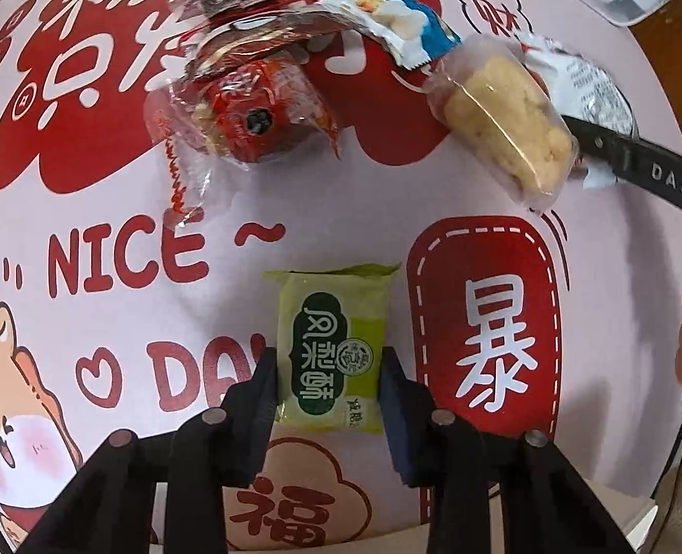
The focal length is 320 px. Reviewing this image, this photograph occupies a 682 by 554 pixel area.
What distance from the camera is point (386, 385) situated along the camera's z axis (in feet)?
0.32

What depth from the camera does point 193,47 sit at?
121 millimetres

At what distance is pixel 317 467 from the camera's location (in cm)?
12.6

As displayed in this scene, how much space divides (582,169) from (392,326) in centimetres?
17.1

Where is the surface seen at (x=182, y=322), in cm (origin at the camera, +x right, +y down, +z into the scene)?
(-6.6, 1.9, 12.0)

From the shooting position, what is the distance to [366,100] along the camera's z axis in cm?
13.6

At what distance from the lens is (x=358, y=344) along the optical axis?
0.11 m

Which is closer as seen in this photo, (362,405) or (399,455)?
(399,455)

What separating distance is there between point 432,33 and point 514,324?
0.15m

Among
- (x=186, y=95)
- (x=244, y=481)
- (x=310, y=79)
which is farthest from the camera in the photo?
(x=310, y=79)

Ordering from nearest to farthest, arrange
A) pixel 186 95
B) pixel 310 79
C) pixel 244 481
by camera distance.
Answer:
pixel 244 481 → pixel 186 95 → pixel 310 79

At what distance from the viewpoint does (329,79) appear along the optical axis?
0.13m

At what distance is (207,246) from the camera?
0.402 feet

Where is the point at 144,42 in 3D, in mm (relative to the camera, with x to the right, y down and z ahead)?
(-110, -135, 118)

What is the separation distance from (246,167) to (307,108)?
0.04m

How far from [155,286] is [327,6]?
163 mm

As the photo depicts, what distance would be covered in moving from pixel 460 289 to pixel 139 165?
0.16 m

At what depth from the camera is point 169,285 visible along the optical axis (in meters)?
0.12

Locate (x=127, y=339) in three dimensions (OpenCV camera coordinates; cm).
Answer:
(-9.3, 2.7, 11.5)

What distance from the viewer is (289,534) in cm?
12.2

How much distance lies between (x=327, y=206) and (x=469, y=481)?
0.366ft

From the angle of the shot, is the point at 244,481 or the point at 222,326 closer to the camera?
the point at 244,481

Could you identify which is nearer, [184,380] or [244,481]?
[244,481]
